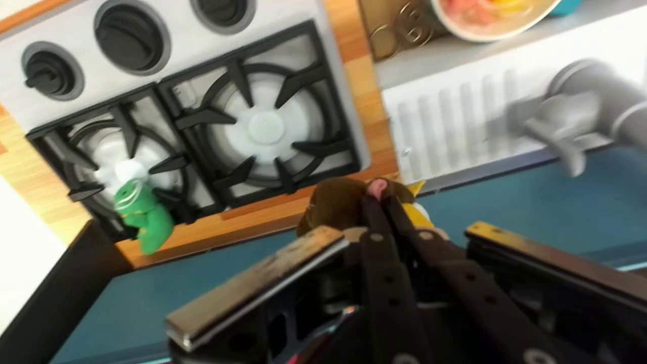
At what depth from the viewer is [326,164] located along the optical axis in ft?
1.115

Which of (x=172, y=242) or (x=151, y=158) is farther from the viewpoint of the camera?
(x=172, y=242)

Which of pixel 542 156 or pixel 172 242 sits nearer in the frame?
pixel 542 156

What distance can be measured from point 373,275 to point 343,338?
0.065 feet

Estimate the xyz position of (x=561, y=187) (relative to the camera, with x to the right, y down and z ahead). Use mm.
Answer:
(185, 4, 288)

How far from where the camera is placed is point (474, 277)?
0.096 meters

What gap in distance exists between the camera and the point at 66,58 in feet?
0.980

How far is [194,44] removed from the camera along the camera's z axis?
11.51 inches

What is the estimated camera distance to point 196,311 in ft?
0.295

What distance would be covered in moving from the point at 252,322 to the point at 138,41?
26.1 cm

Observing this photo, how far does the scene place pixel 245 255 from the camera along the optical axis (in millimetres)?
340

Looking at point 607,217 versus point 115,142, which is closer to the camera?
point 607,217

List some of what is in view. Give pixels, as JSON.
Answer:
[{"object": "brown toy", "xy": [331, 207]}]

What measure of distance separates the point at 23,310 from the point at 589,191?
1.558 feet

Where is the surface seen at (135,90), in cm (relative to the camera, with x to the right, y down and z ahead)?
(-15.6, -7.7, 31.1)

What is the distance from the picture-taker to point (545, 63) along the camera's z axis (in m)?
0.309

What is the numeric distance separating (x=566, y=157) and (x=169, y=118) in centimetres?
30.6

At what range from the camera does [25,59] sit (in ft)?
0.978
